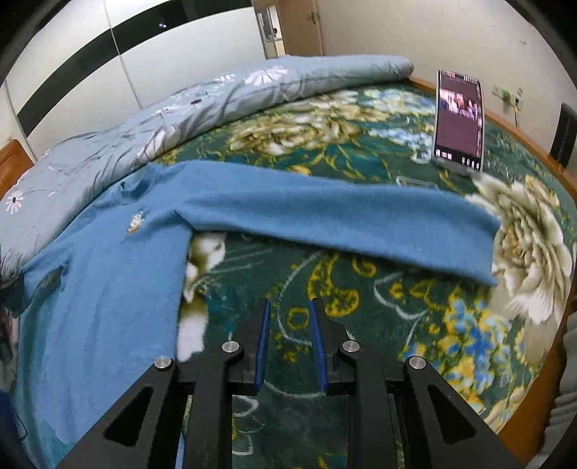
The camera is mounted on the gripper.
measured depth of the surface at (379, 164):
23.8 centimetres
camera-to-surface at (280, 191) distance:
20.3 centimetres
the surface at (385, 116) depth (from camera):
32.4 centimetres
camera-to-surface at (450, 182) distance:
20.2 centimetres
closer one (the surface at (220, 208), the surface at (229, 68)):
The surface at (220, 208)
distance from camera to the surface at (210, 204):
22.1 centimetres
